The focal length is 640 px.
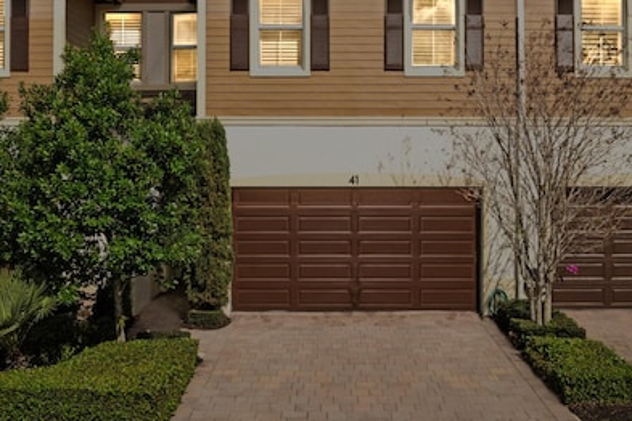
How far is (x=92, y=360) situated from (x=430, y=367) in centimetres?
519

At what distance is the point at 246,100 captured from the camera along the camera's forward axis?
13570 mm

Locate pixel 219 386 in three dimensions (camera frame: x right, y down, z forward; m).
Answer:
(-1.43, 2.61, 9.76)

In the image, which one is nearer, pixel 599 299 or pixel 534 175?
pixel 534 175

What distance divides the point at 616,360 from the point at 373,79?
23.7 ft

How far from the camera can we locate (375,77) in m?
13.5

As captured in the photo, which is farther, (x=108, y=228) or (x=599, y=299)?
(x=599, y=299)

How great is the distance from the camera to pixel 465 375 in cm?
1017

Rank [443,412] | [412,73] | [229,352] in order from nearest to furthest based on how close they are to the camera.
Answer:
1. [443,412]
2. [229,352]
3. [412,73]

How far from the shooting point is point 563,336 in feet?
36.5

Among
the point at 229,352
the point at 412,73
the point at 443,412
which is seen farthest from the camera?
the point at 412,73

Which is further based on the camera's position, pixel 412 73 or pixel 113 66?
pixel 412 73

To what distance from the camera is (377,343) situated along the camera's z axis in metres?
11.9

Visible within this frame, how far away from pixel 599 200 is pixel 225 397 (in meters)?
8.33

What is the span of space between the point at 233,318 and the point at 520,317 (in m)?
5.74

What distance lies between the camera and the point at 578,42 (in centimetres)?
1338

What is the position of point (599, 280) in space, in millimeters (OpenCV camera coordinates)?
(6221, 1527, 14067)

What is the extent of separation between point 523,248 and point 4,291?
29.3 feet

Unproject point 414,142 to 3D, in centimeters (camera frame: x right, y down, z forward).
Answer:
(208, -146, 1348)

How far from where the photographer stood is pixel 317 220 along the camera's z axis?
1380cm

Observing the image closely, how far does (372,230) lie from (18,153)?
7.10 m

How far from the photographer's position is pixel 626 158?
1333 centimetres

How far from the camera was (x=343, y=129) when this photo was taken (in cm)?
1353
